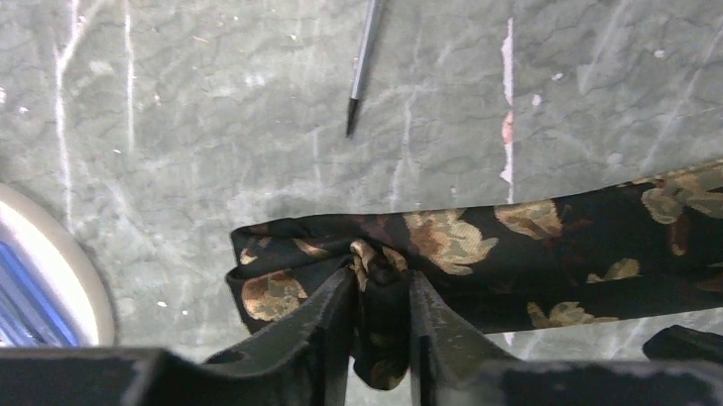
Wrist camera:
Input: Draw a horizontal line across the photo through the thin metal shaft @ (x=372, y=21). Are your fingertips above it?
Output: no
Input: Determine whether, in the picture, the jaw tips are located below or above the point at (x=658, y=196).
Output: below
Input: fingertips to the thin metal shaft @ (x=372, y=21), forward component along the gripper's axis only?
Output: approx. 53 mm
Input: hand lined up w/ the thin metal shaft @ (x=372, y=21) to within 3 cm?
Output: no
